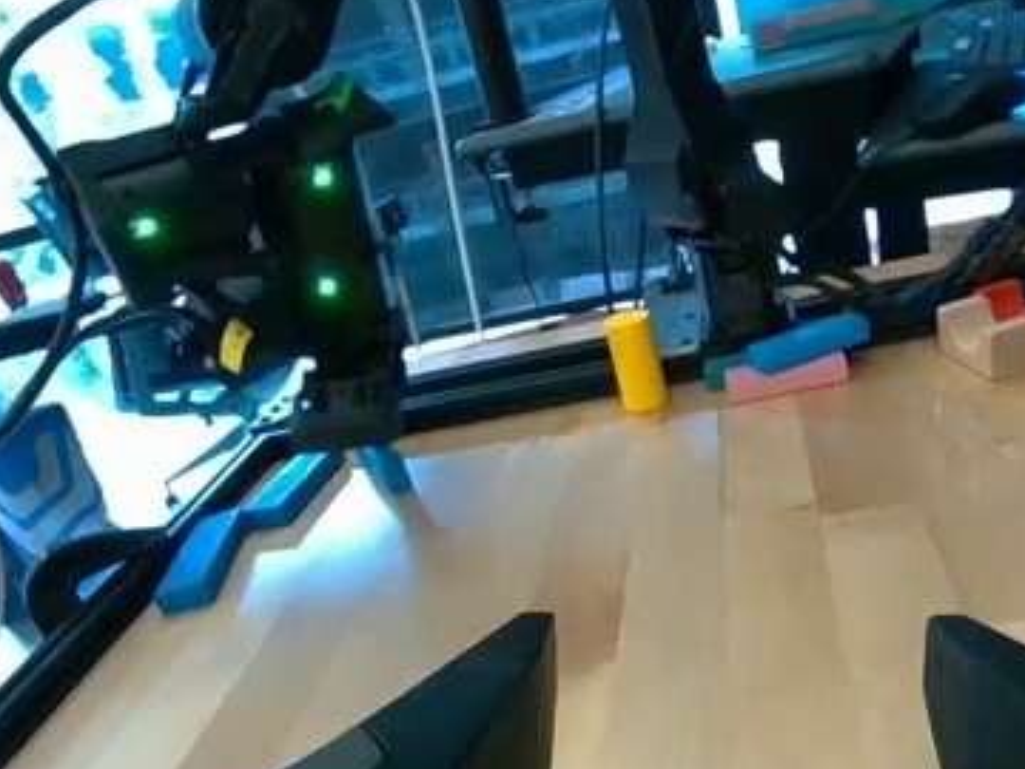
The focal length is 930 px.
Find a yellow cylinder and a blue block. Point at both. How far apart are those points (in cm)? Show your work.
Yellow cylinder: at (630, 326), depth: about 57.6 cm
Blue block: at (812, 340), depth: about 56.7 cm
Offset in the image plane: about 11.2 cm
Depth offset = 57.6 - 56.7 = 0.9 cm
Straight-line distance = sqrt(offset in the image plane^2 + depth offset^2) = sqrt(11.2^2 + 0.9^2) = 11.2 cm
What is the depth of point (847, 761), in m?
0.30
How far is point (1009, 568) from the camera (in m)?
0.37
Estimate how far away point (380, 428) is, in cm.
48.8
